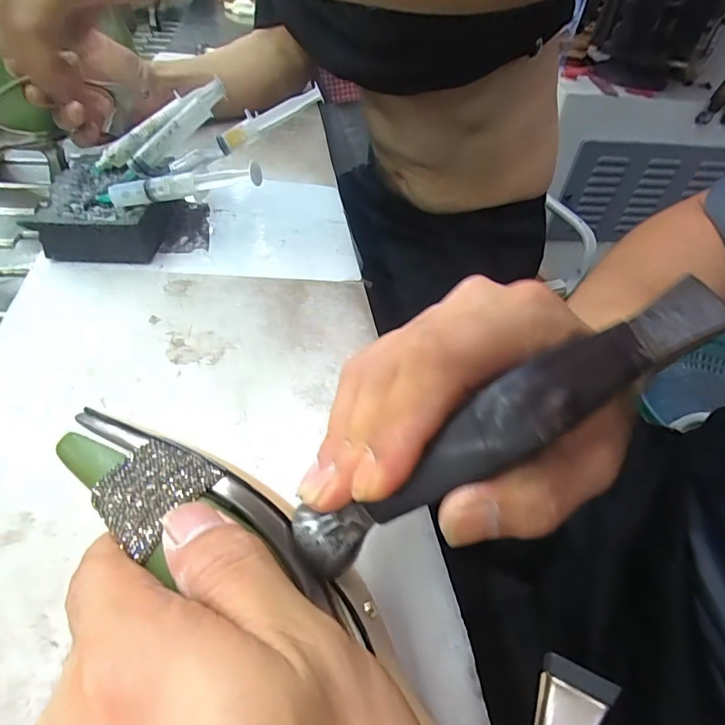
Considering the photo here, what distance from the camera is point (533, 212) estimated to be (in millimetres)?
735

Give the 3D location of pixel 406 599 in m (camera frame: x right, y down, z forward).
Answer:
(0.019, 0.105, 0.207)

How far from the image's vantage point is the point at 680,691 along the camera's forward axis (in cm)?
26.0

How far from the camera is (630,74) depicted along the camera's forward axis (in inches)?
47.41

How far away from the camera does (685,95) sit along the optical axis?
1.27 metres

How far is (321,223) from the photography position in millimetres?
443

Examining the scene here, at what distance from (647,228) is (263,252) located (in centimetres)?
29.7

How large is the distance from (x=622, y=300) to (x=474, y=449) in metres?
0.17

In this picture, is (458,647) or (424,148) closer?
(458,647)

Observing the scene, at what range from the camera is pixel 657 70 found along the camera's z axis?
1232mm

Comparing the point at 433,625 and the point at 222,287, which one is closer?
the point at 433,625

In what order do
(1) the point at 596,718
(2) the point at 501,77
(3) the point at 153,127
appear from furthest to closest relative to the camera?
(2) the point at 501,77 → (3) the point at 153,127 → (1) the point at 596,718

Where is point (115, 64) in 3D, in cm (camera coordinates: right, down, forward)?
(-25.8, -31.1, 48.8)

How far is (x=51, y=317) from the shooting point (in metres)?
0.34

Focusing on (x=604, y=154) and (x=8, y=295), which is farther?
(x=604, y=154)

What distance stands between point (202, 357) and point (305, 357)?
6.7cm

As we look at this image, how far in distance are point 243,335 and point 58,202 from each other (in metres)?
0.18

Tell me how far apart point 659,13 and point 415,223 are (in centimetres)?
88.4

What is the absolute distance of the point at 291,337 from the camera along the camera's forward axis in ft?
1.06

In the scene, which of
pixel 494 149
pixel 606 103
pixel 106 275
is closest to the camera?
pixel 106 275

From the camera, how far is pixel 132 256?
1.191 feet

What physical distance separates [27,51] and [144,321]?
174 mm

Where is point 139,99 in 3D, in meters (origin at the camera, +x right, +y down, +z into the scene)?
(-0.225, -0.267, 0.473)
